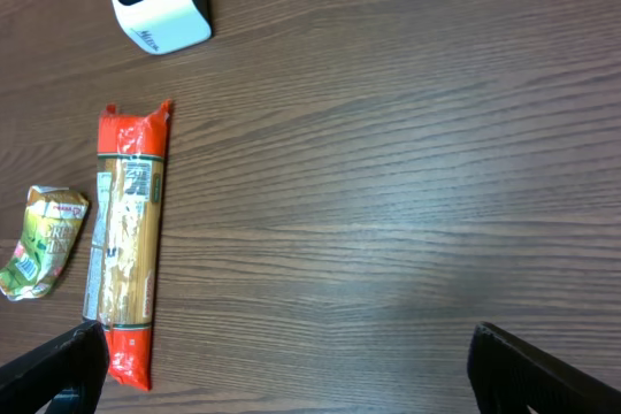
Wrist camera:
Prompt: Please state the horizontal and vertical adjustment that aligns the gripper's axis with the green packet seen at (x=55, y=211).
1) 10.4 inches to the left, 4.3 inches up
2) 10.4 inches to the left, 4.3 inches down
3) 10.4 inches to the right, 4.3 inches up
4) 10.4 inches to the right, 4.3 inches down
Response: 2

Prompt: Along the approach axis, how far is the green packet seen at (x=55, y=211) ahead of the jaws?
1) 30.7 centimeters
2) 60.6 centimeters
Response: 1

